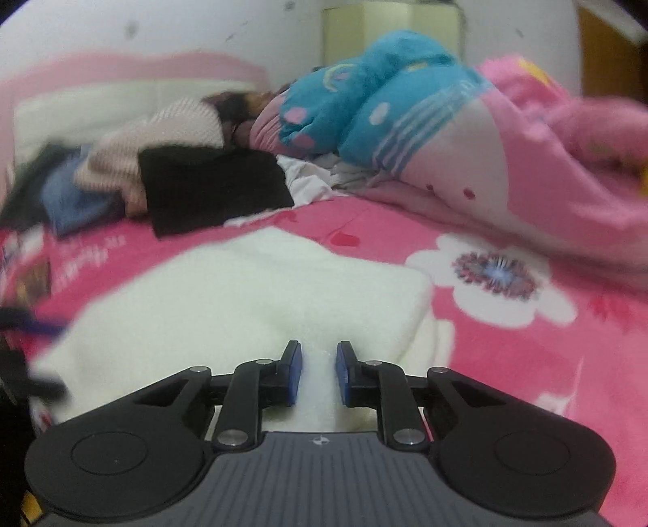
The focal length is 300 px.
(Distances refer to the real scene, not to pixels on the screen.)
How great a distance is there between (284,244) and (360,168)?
1.621 feet

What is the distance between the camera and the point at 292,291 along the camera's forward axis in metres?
0.178

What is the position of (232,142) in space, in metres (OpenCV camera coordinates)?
(-0.335, -0.511, 1.021)

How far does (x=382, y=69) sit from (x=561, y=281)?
0.604m

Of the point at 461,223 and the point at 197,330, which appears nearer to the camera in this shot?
the point at 197,330

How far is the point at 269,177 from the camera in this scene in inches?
22.52

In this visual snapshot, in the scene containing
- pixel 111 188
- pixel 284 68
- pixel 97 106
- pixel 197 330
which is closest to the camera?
pixel 197 330

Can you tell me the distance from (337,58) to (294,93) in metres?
1.652

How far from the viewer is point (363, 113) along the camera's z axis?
0.604 meters

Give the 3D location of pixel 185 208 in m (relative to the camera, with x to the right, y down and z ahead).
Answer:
(-0.239, -0.125, 0.484)

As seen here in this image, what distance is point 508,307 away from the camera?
0.972ft

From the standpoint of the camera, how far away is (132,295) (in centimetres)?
16.7

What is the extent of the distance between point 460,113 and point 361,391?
45.8 cm

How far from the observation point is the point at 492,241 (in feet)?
1.484

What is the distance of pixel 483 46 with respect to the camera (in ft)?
5.238

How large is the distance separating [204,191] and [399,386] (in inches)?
20.39

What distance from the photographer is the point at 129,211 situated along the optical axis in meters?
0.508

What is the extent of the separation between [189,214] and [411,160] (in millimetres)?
403

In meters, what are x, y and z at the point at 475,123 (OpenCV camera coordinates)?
(0.227, -0.231, 0.362)

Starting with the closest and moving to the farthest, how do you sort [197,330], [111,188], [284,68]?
[197,330]
[111,188]
[284,68]

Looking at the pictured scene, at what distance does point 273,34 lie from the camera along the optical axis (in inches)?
56.72

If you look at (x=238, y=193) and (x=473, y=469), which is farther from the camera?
(x=238, y=193)

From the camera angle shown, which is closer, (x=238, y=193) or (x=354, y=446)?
(x=354, y=446)
